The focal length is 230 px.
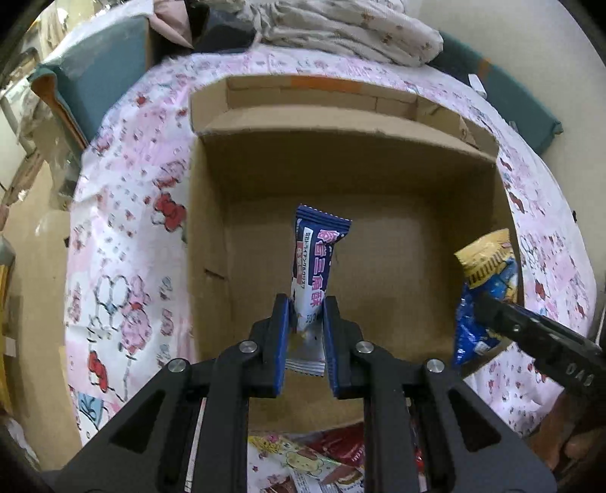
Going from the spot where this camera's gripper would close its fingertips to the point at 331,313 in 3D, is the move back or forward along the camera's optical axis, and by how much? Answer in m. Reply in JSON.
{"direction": "back", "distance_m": 0.028}

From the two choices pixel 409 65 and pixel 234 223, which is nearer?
pixel 234 223

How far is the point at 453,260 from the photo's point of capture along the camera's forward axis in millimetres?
252

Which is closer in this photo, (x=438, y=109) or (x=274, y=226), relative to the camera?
(x=274, y=226)

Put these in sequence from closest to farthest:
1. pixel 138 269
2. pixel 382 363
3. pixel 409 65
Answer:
pixel 382 363, pixel 138 269, pixel 409 65

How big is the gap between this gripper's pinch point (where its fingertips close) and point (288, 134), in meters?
0.106

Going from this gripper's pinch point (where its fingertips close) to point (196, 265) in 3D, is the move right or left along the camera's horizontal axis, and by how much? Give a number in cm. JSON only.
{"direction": "left", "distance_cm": 5.8}

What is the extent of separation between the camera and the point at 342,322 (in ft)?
0.317

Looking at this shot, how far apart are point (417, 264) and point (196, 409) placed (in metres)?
0.248

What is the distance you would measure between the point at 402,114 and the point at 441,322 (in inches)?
11.83

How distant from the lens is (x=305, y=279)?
112mm

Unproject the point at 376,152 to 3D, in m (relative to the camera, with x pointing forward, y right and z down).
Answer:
(0.169, 0.057, -0.071)

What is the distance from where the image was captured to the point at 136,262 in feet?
0.696

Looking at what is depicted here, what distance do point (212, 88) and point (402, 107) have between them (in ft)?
0.901

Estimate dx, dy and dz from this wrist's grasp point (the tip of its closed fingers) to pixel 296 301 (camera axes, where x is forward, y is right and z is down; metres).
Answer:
(-0.018, -0.004, -0.006)

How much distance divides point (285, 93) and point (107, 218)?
0.293 m

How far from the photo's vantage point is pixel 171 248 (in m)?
0.227

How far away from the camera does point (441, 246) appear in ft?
0.838

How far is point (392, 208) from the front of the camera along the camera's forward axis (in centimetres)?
25.3

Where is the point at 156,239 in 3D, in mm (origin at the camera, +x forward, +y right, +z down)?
(228, -169, -4)

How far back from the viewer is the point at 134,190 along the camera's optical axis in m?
0.252

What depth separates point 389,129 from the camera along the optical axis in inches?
6.13

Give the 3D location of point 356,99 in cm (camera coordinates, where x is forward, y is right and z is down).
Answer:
(28.3, 7.4, -20.4)

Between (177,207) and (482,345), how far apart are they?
12.98 inches

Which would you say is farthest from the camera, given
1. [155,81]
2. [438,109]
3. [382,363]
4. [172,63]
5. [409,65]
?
[409,65]

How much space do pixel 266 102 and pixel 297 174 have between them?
0.494 feet

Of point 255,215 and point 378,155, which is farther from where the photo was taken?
point 255,215
